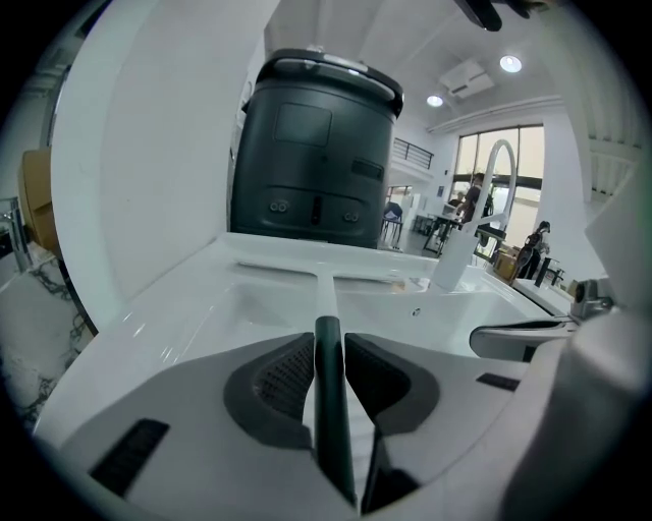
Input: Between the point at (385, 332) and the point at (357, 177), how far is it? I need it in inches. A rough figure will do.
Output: 17 inches
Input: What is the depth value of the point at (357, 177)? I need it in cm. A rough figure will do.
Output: 45 centimeters
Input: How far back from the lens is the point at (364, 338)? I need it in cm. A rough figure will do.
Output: 10 centimeters
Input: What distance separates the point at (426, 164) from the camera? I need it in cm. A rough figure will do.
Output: 475 centimeters
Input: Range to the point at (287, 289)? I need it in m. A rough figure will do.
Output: 0.19 meters
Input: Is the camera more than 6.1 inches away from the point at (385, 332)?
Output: yes
